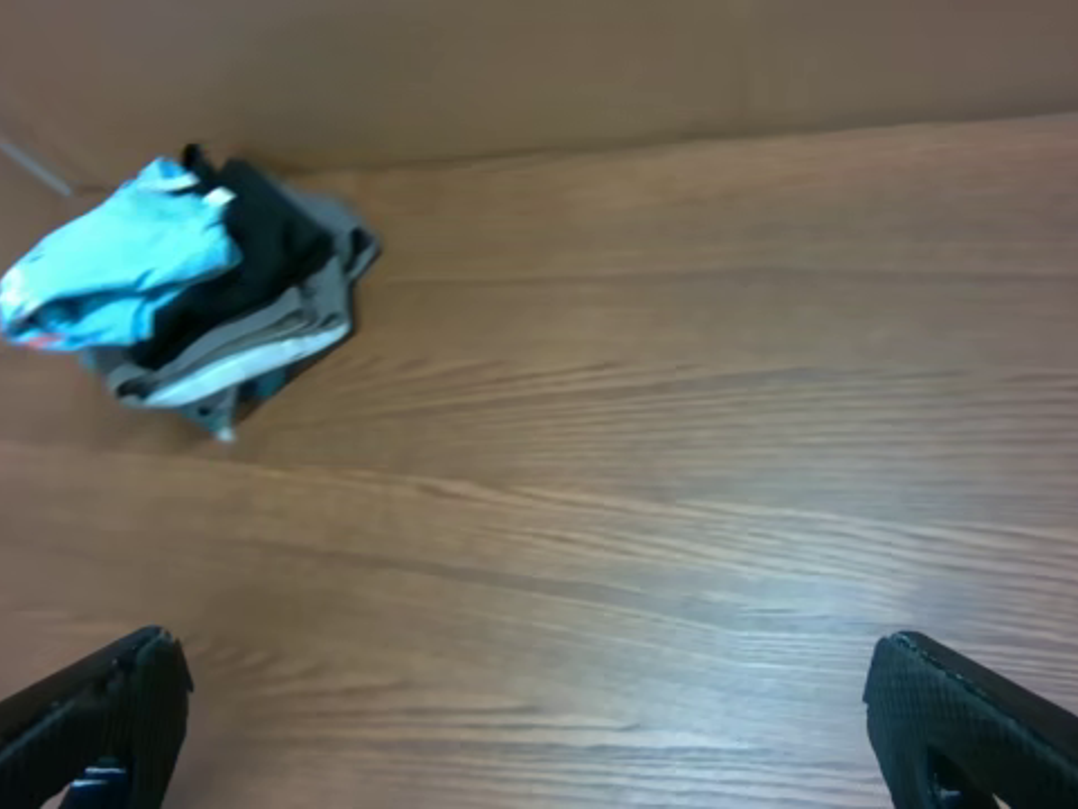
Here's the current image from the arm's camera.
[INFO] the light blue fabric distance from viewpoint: 61 centimeters.
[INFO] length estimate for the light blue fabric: 24 centimeters.
